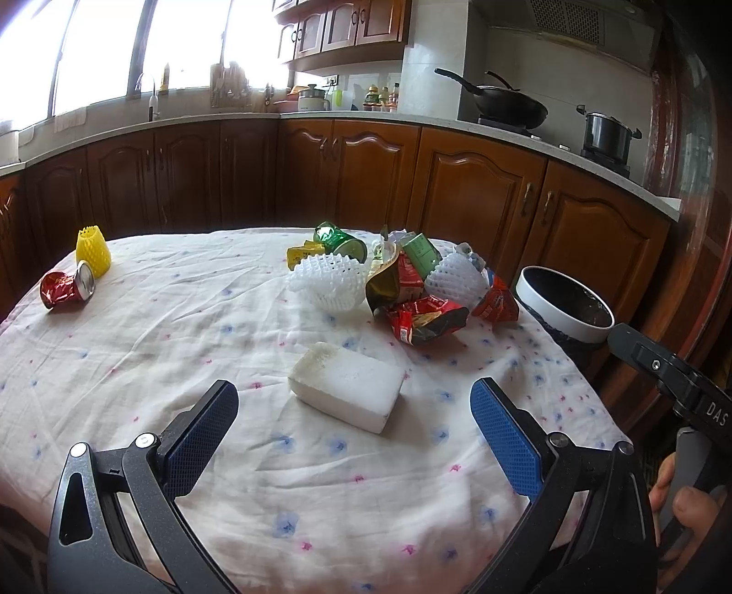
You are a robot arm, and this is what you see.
the foam block at (346, 387) breadth: 0.054 m
sensor-to-foam block at (346, 387) distance: 0.194 m
